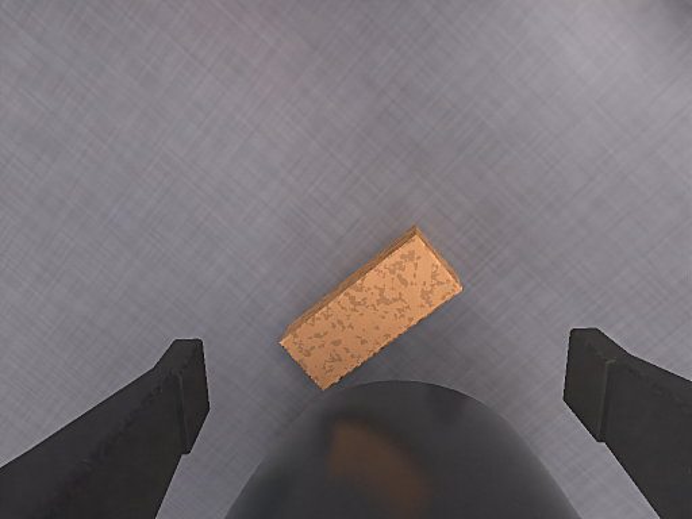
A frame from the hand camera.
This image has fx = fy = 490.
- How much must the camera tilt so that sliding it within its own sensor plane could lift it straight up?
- 74 deg
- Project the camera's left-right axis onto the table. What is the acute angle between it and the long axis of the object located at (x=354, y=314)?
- 41 deg
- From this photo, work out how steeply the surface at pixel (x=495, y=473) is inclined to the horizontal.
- 85 deg
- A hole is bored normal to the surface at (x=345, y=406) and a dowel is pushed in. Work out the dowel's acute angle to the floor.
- 9 deg
